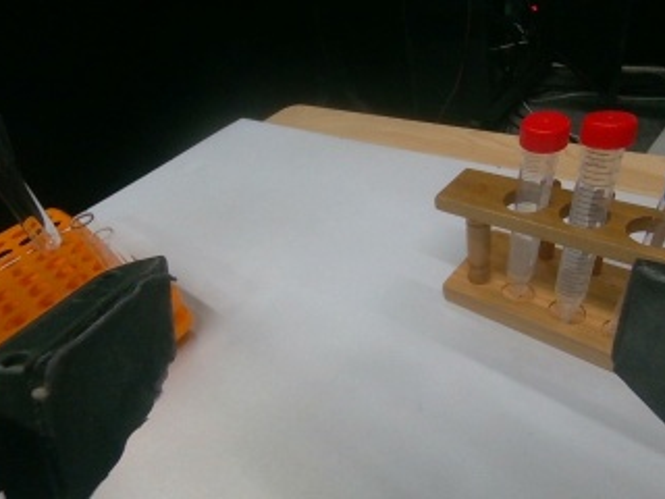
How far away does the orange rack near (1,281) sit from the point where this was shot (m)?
0.371m
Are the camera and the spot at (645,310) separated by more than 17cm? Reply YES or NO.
NO
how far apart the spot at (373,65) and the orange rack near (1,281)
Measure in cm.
145.4cm
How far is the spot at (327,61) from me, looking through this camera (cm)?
163.4cm
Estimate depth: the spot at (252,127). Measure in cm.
63.1cm
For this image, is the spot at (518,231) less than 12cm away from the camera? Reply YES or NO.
NO
